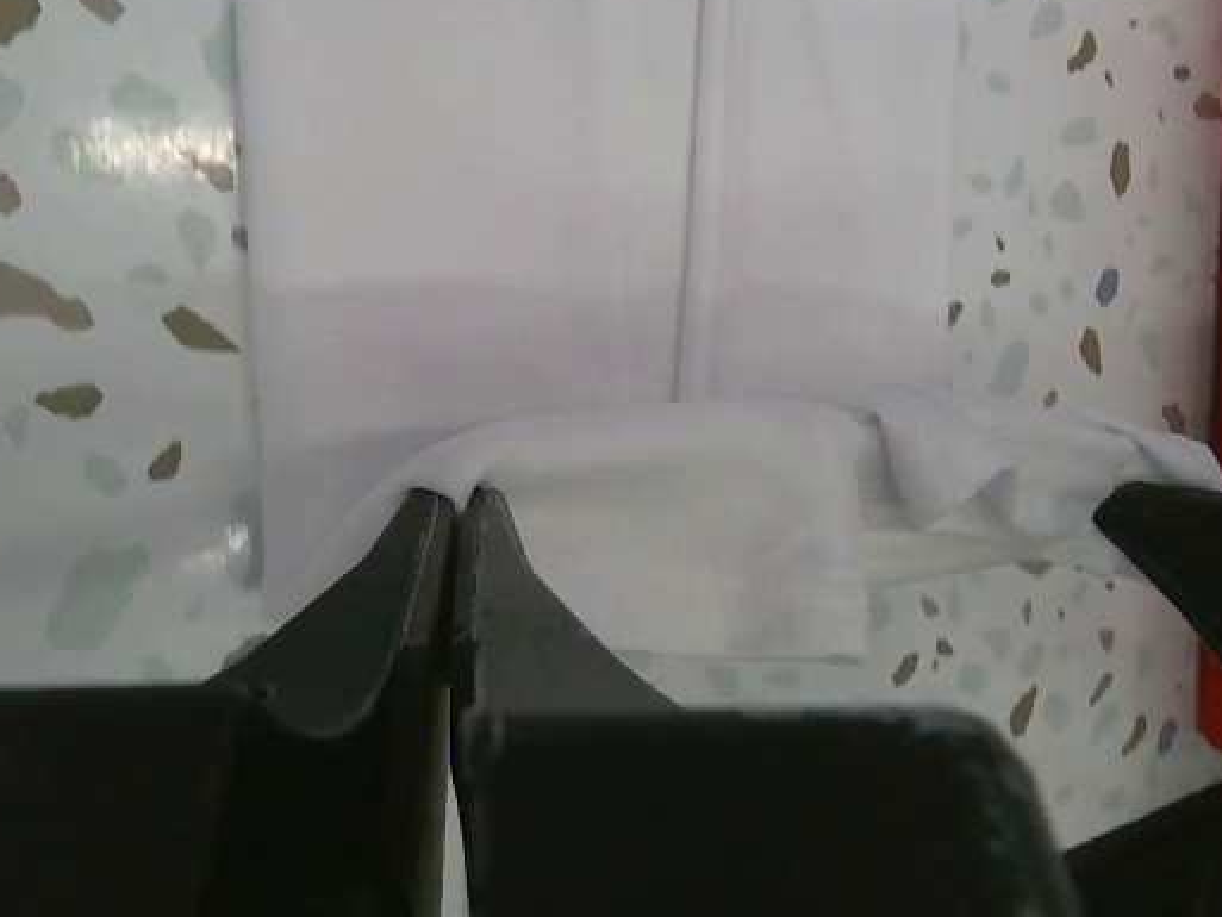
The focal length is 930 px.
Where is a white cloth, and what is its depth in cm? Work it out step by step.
Pixel: (730, 529)
Opposite edges: (745, 404), (764, 658)
Size in the image = sqrt((764 - 745)^2 + (658 - 404)^2) = 255 px
True size ≈ 4.9 cm
Depth = focal length * true size / size in the image = 930 * 4.9 / 255 = 17.9 cm
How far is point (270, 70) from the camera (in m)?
0.22
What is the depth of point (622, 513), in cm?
16.5
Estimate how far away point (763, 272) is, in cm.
28.3
